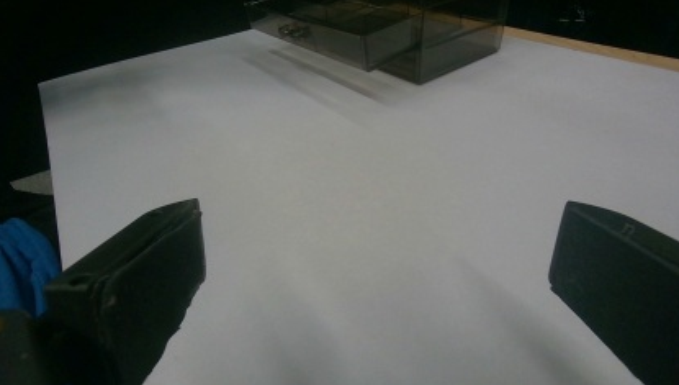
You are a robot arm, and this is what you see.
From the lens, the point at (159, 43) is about 54cm away.
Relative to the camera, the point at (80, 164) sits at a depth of 29cm.
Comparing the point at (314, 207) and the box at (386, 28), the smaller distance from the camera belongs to the point at (314, 207).
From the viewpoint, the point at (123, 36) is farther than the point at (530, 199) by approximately 30cm.
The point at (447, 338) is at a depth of 15cm.
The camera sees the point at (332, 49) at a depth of 33cm.
